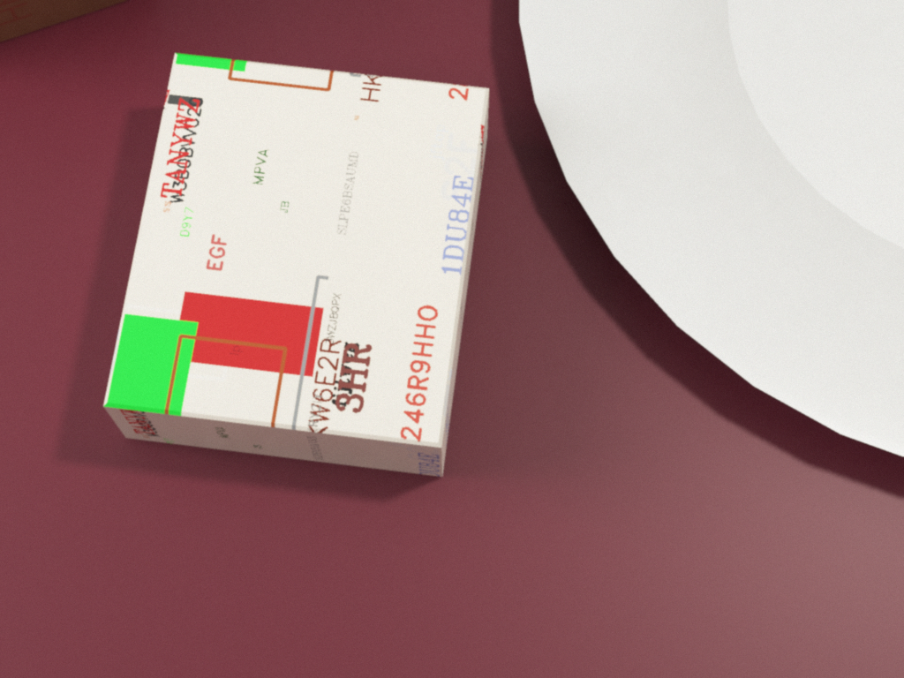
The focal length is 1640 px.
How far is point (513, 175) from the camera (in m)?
0.414
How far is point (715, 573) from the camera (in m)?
0.381
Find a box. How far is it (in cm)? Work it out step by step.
Location: (302, 265)
Edges: (271, 455), (321, 70)
Size in pixels = sqrt((321 - 271)^2 + (455 - 70)^2) = 388 px
Actual size: about 9.2 cm
Distance = focal length * actual size / size in pixels = 1640 * 9.2 / 388 = 38.9 cm
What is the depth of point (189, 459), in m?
0.390
